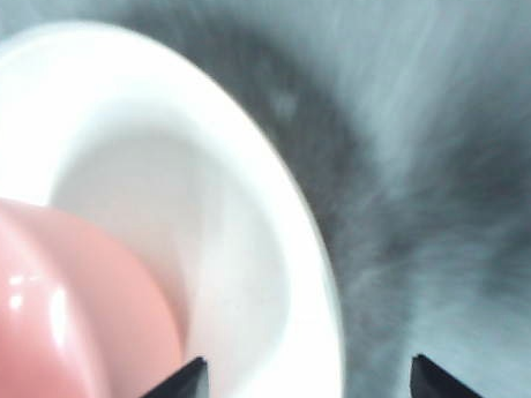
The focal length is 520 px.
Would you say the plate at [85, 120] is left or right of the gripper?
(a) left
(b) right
(a)

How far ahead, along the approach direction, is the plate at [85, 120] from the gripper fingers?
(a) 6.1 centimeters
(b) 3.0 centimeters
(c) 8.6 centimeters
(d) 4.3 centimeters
(c)

